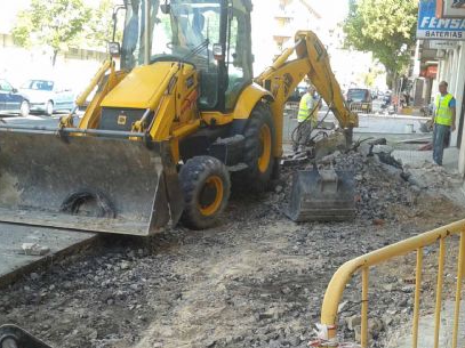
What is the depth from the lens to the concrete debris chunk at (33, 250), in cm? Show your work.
Opposite edges: (20, 248), (50, 250)
True span across the line of sight ≈ 30.8 cm
Span in the image = sqrt((50 - 20)^2 + (250 - 248)^2) = 30 px
Focal length ≈ 670 px
Depth = focal length * true span / span in the image = 670 * 30.8 / 30 = 687.9 cm
